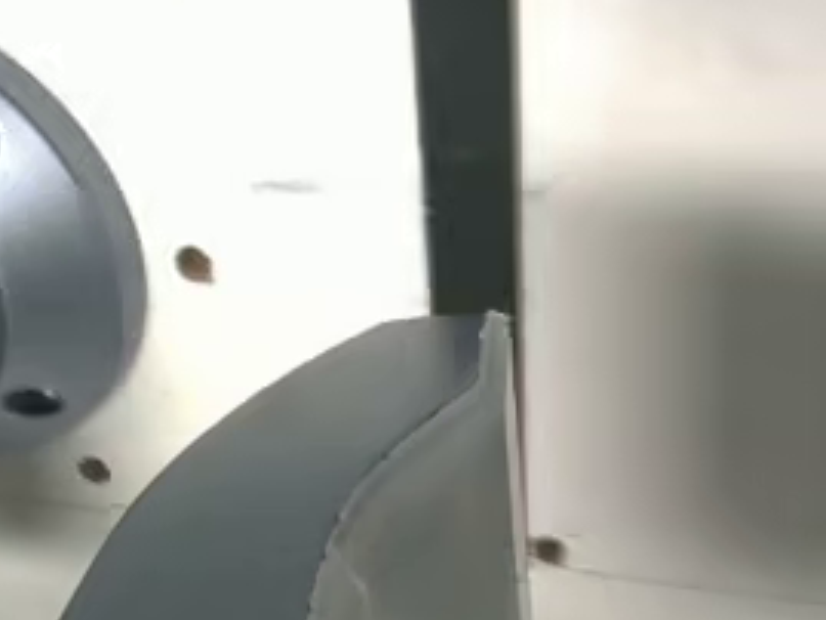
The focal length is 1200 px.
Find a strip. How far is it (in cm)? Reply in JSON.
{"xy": [462, 99], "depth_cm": 22.7}
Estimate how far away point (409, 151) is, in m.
0.235
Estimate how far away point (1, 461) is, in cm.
30.5
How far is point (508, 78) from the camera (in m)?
0.223
